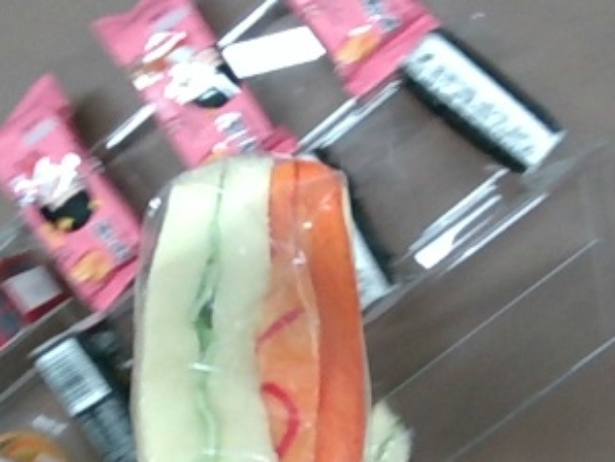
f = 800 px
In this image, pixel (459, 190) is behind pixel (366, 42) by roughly 6 centimetres.
